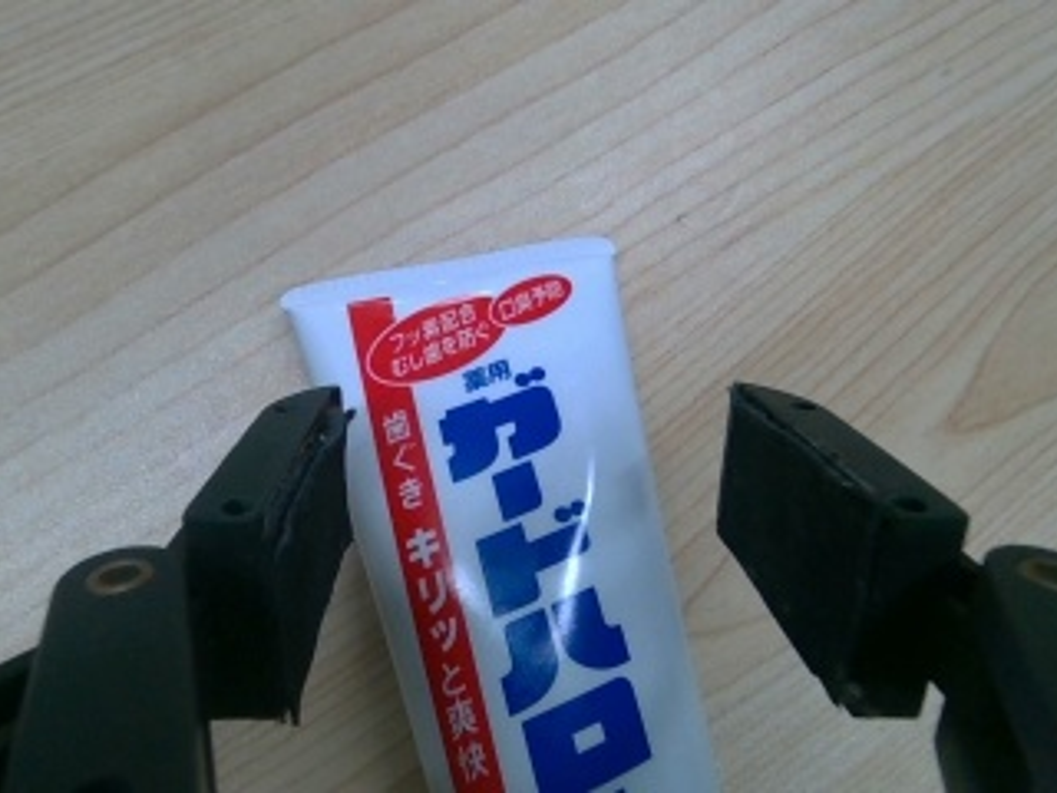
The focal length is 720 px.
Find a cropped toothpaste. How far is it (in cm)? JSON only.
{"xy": [470, 351], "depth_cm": 12.1}
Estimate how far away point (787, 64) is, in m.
0.15
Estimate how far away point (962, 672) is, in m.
0.07
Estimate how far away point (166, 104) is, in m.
0.14
